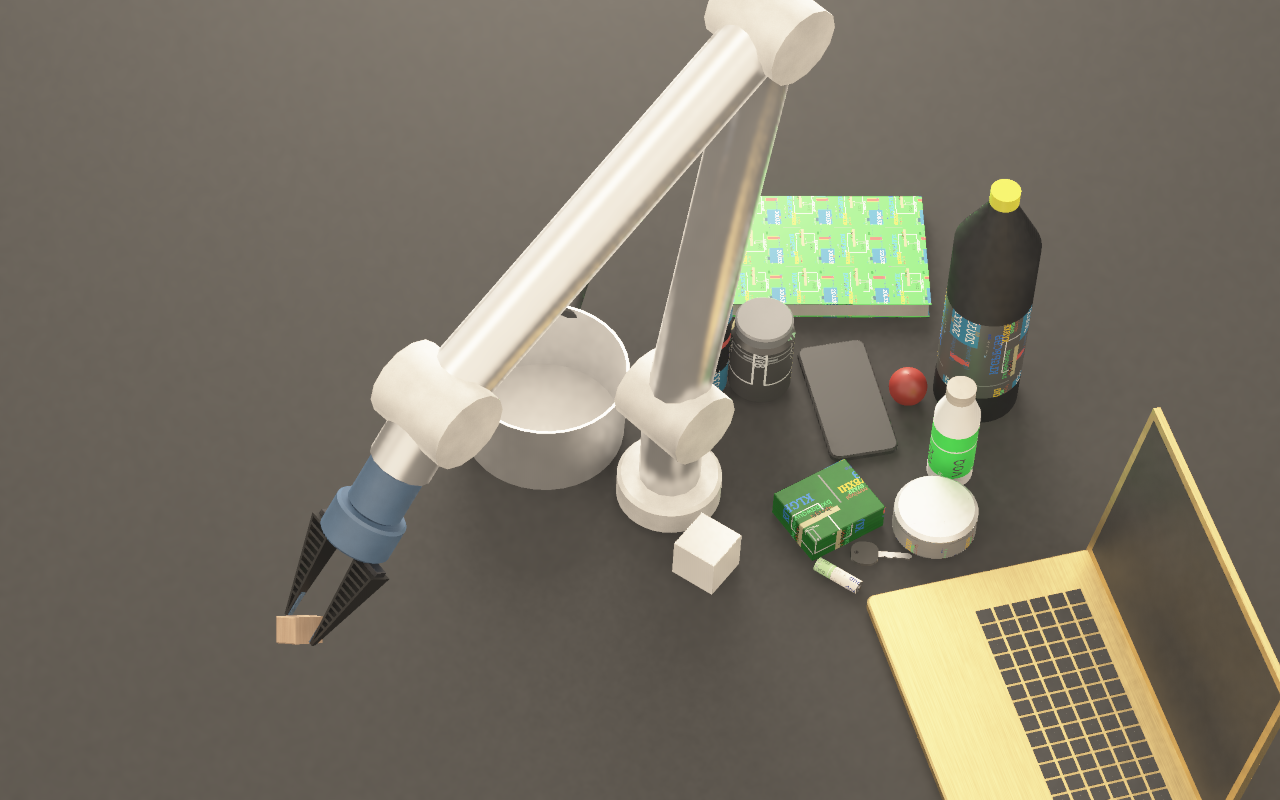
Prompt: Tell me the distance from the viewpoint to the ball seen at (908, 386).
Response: 14.8 feet

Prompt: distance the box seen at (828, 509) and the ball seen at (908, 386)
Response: 0.6 feet

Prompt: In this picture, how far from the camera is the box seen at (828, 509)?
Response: 14.4 feet

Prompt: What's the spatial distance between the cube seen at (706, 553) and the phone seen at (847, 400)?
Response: 0.9 feet

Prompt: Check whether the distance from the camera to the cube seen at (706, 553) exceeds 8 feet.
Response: yes

